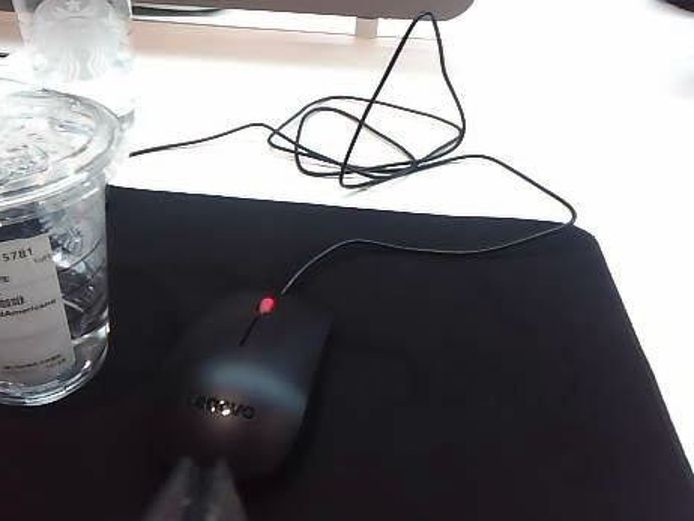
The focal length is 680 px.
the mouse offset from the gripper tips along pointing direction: 0.131 m
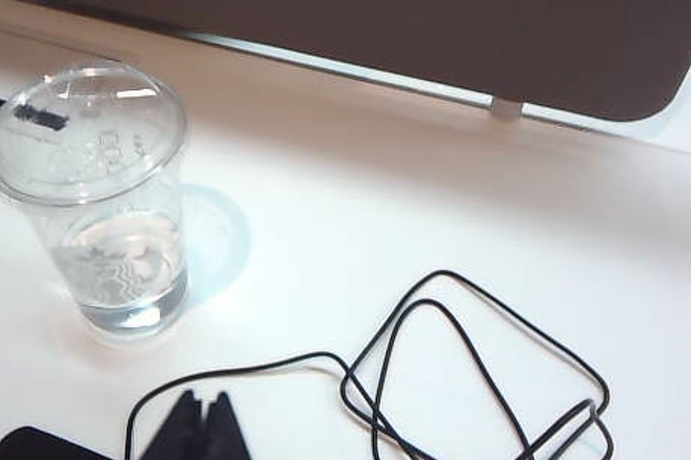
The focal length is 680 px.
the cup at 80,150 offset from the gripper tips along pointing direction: 0.206 m
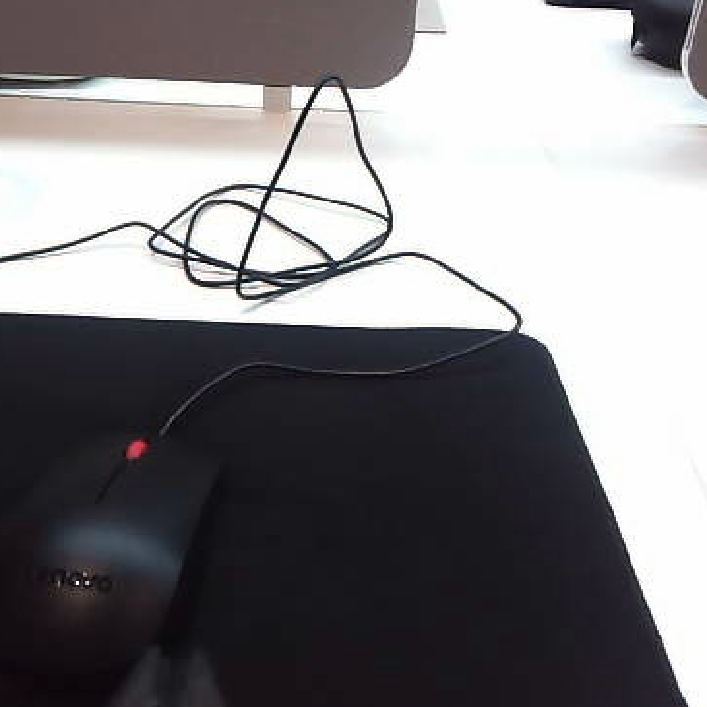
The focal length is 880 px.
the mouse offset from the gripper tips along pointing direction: 0.122 m
